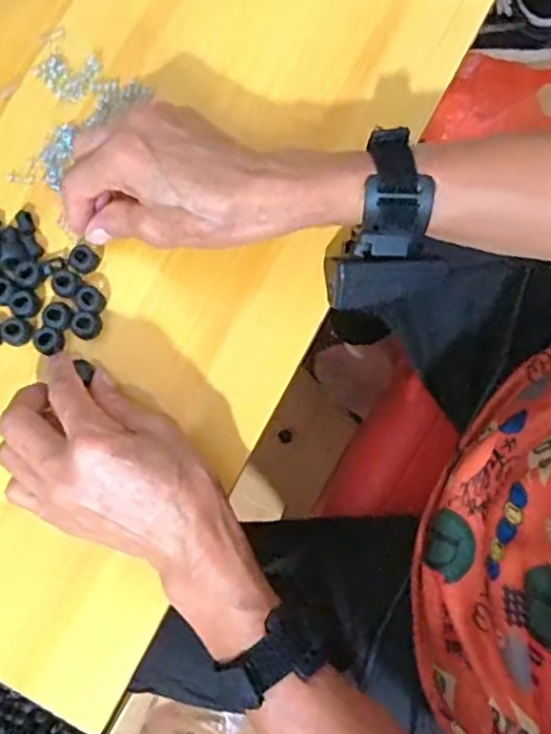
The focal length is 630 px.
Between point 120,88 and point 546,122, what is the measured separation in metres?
0.545

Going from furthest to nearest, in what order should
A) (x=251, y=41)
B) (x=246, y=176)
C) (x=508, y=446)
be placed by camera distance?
(x=251, y=41) > (x=508, y=446) > (x=246, y=176)

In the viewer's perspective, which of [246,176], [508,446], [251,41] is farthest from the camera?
[251,41]

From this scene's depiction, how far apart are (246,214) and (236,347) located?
3.45 inches

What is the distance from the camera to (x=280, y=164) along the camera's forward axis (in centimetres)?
32.2

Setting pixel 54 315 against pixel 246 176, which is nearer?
pixel 246 176

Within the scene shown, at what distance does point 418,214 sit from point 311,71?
0.143 meters

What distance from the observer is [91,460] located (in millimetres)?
301

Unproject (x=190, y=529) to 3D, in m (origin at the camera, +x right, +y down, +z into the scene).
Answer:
(-0.041, 0.079, 0.308)

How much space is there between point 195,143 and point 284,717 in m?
0.284

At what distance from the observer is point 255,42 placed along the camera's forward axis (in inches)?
15.84

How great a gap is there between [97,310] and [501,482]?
0.255 metres

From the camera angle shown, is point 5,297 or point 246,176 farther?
point 5,297

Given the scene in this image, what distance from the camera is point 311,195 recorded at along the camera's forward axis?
12.55 inches

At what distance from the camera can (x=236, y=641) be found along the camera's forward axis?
30.5 centimetres

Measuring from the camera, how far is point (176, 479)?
0.312 metres

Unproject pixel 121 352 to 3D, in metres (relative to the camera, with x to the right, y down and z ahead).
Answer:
(-0.091, -0.009, 0.379)

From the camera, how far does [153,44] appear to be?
0.407 meters

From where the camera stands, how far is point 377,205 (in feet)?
1.037

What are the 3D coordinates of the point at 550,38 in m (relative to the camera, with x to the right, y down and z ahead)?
(0.364, -0.432, 0.820)

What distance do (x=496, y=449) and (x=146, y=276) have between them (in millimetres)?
231

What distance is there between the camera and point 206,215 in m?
0.323
